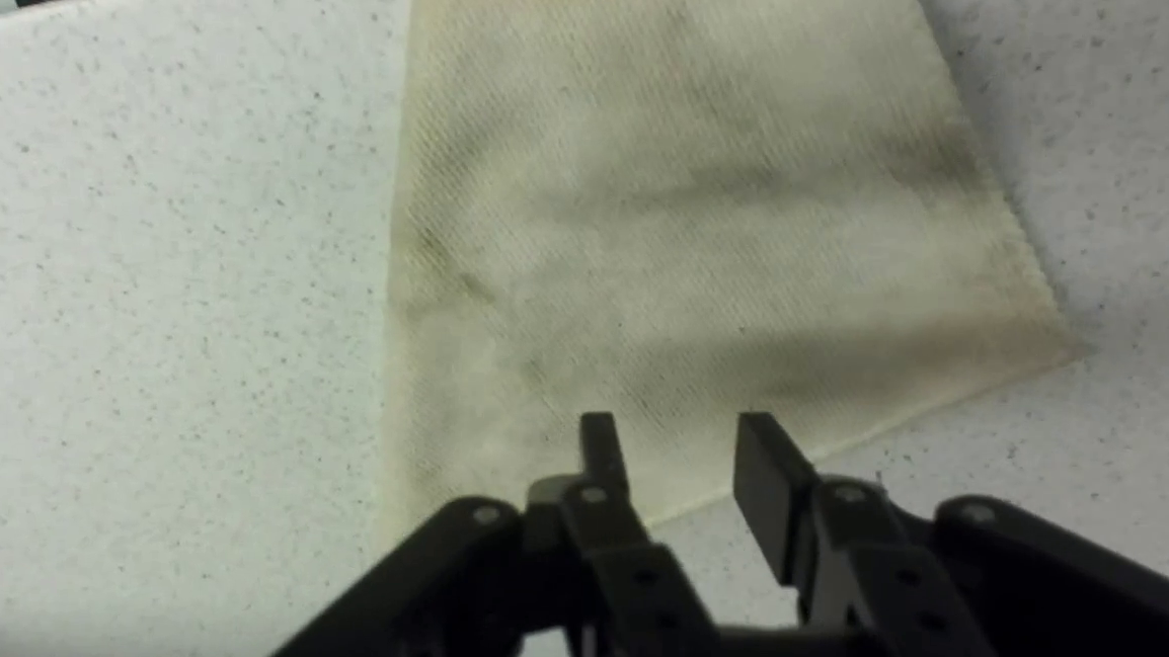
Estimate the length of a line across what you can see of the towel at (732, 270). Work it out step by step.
Physical size ≈ 19.4 cm
Endpoints: (389, 270), (1040, 270)
Size in pixels = 1040 - 389 = 651 px
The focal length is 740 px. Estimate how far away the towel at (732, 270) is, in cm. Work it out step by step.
Depth = focal length * physical size / size in pixels = 740 * 19.4 / 651 = 22.1 cm
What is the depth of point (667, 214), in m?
0.22
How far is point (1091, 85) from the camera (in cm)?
18.7
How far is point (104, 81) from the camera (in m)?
0.22
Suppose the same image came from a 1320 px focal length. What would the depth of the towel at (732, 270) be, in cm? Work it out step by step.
Depth = focal length * physical size / size in pixels = 1320 * 19.4 / 651 = 39.3 cm
